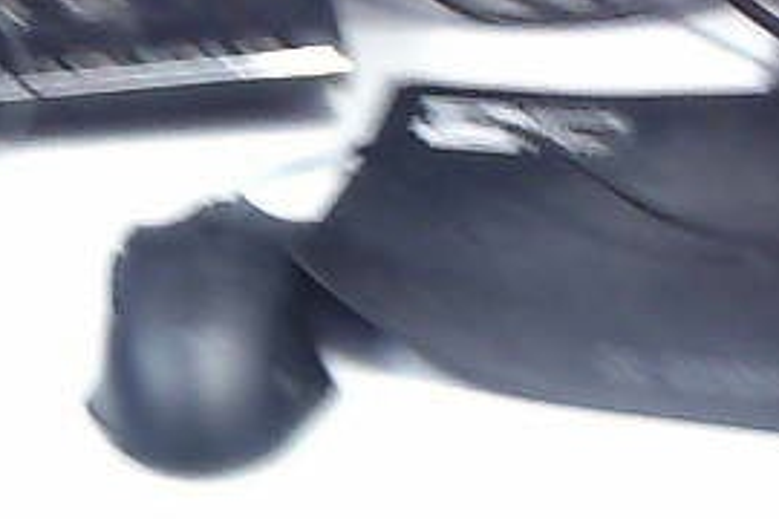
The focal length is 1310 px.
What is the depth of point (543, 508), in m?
0.319
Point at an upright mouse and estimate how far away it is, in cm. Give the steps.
Position in the image: (209, 333)
Edge pixels: (100, 372), (300, 316)
Span in the image = sqrt((300 - 100)**2 + (372 - 316)**2) = 208 px
Actual span ~ 5.5 cm
Distance from the camera = focal length * actual span / span in the image = 1310 * 5.5 / 208 = 34.6 cm
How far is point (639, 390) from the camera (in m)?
0.352
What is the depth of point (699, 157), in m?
0.457
